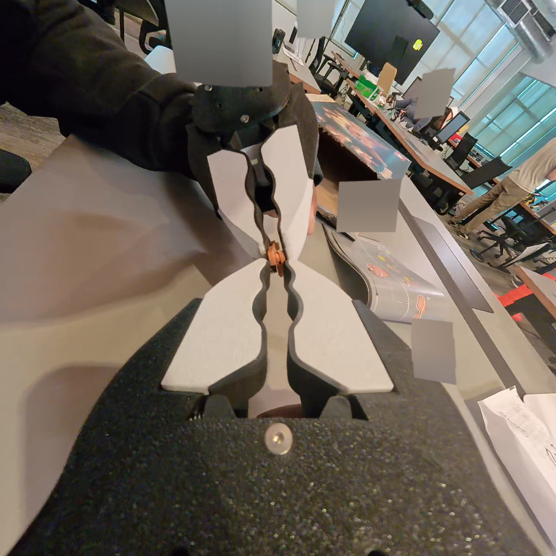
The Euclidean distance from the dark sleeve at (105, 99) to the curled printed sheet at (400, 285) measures 14.2 in.
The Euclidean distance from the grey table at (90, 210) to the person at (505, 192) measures 165.2 in.
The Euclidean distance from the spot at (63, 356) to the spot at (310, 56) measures 212.8 in.
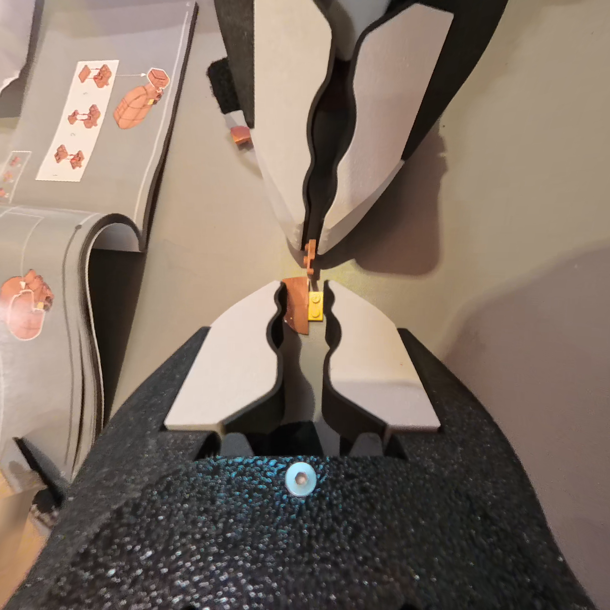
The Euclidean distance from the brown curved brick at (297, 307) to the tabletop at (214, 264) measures 2.3 in.
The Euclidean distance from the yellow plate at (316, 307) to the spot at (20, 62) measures 12.0 in.
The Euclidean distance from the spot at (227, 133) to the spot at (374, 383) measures 7.3 in.
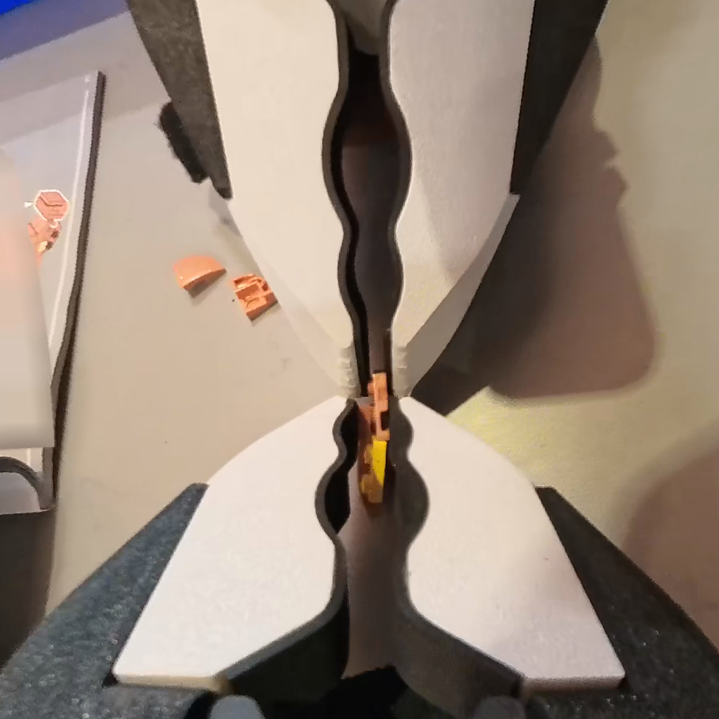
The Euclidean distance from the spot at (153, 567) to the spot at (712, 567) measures 5.0 in.
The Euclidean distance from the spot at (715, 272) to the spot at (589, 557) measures 4.2 in.
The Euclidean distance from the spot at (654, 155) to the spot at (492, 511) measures 5.2 in.
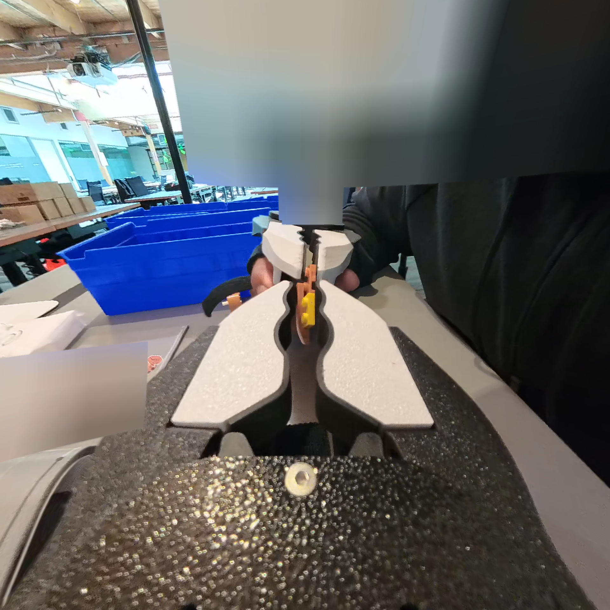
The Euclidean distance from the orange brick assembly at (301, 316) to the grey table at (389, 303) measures 10.1 in.
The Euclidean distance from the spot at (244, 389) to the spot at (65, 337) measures 14.6 in.
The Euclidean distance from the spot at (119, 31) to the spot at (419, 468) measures 256.1 in.
